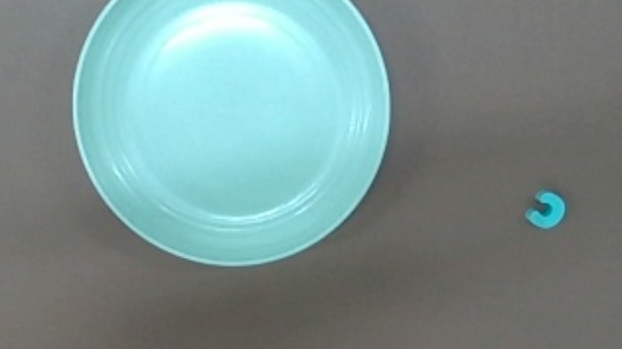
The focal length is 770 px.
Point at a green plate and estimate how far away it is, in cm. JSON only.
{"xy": [235, 93], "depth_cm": 49.3}
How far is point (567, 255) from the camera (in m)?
0.532
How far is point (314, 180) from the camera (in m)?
0.505
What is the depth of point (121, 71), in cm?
48.4
